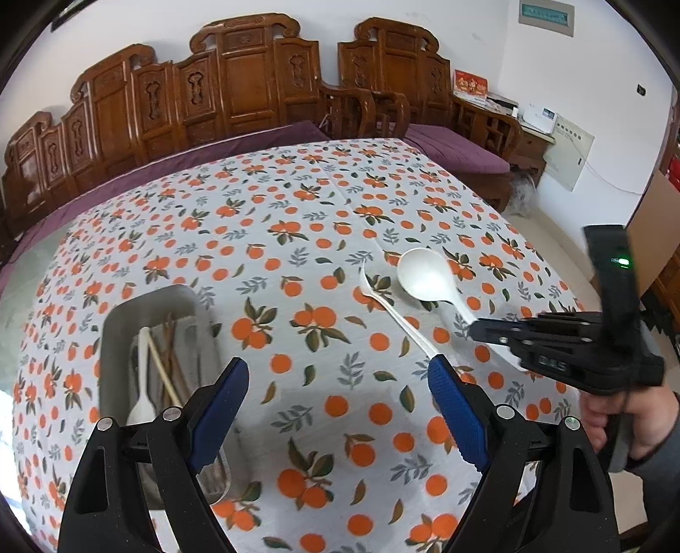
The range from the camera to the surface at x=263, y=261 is 33.4cm.
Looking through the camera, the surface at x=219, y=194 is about 45.5cm away.
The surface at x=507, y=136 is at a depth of 99.8cm.
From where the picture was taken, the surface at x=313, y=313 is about 28.4cm away.
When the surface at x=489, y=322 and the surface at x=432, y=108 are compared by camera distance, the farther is the surface at x=432, y=108.
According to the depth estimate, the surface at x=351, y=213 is 41.3cm from the camera.
